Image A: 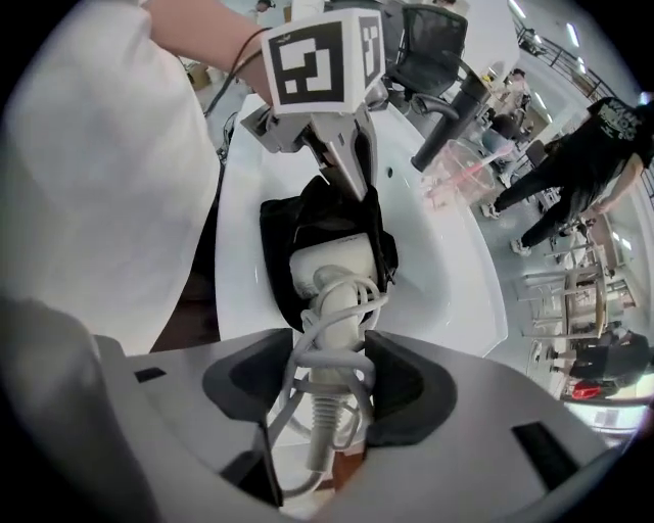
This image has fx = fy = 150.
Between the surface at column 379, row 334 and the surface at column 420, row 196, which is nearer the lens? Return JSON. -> {"value": "surface at column 379, row 334"}
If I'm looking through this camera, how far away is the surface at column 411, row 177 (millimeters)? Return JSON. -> {"value_mm": 235}
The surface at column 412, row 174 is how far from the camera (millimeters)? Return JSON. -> {"value_mm": 236}
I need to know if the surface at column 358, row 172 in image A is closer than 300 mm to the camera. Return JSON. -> {"value": true}
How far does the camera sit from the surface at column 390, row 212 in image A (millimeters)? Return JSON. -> {"value_mm": 274}
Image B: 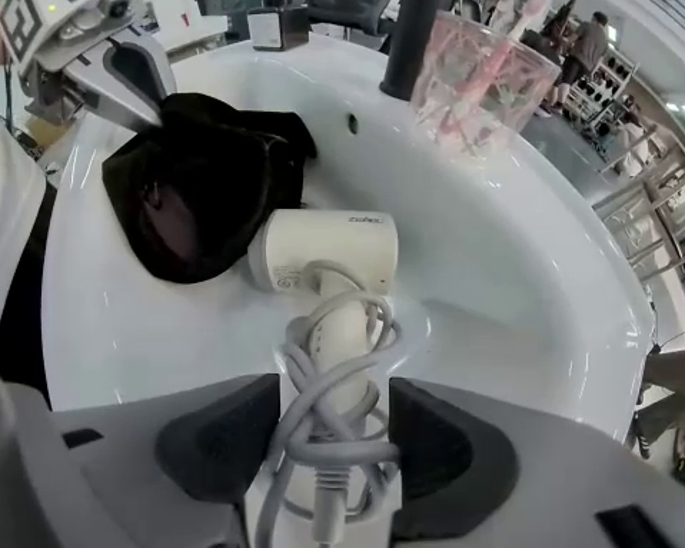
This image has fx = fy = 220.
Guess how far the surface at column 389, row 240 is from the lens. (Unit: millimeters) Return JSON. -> {"value_mm": 157}
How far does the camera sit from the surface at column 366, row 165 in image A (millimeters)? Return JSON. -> {"value_mm": 172}
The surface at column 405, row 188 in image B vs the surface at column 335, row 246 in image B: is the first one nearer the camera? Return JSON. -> {"value": false}
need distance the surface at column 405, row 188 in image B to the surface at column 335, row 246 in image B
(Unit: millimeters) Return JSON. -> {"value_mm": 85}
